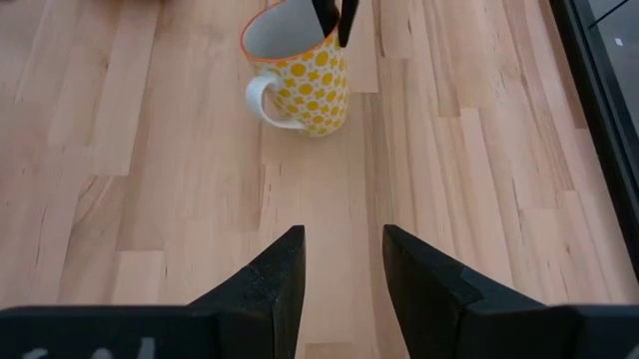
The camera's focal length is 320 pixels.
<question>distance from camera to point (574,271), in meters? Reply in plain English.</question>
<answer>Relative to the camera, point (574,271) sits at a depth of 0.329 m.</answer>
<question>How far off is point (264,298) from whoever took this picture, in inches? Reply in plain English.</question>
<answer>The z-distance from the camera to point (264,298) is 2.4 in.</answer>
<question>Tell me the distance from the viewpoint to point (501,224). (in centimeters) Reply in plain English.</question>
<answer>Seen from the camera, point (501,224) lies at a depth of 34.0 cm.</answer>
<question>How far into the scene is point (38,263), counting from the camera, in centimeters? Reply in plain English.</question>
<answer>The z-distance from the camera to point (38,263) is 30.6 cm.</answer>
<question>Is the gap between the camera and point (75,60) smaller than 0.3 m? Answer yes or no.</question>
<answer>No</answer>
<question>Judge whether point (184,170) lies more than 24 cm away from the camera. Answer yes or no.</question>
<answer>Yes</answer>
